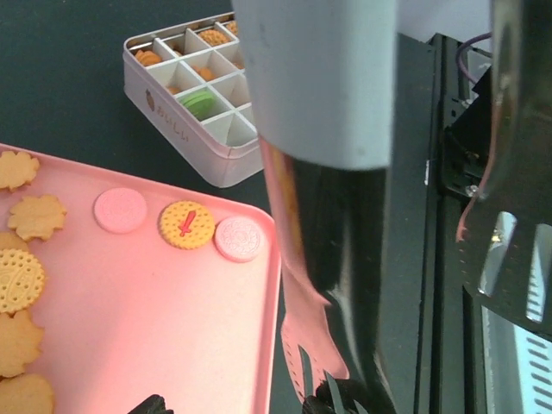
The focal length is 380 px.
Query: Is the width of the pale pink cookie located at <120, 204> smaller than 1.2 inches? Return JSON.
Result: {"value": false}
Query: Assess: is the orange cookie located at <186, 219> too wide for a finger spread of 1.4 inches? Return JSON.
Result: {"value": true}
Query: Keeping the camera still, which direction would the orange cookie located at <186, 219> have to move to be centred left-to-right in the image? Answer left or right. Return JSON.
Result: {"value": "right"}
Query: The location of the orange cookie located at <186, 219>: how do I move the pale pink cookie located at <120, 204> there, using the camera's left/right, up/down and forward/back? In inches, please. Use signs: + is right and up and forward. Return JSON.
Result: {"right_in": 2, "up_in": -1, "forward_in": 0}
